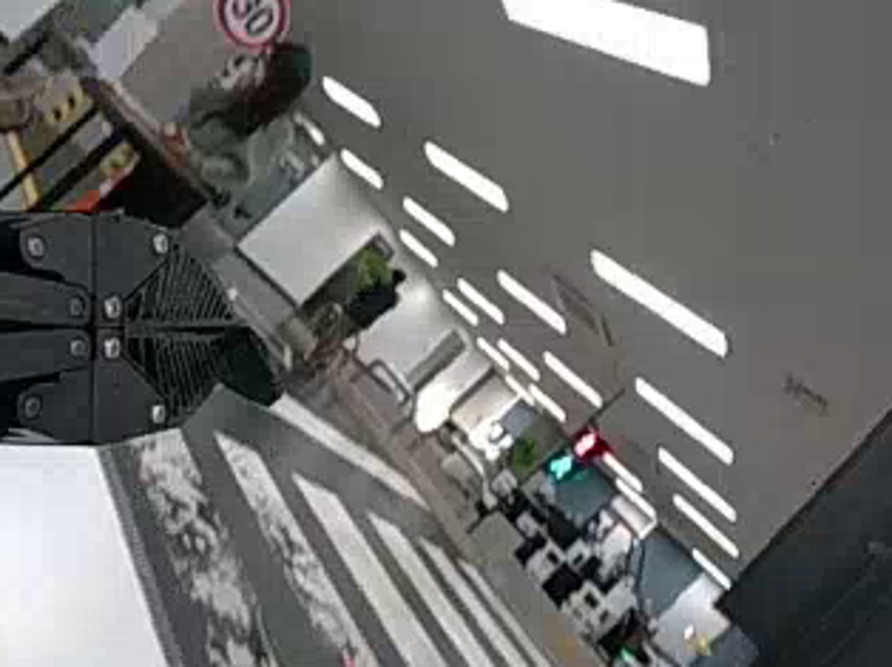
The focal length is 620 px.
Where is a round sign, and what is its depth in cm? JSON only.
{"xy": [248, 29], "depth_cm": 360.7}
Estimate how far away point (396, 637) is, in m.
3.21
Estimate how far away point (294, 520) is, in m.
3.34
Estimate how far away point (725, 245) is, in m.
3.29
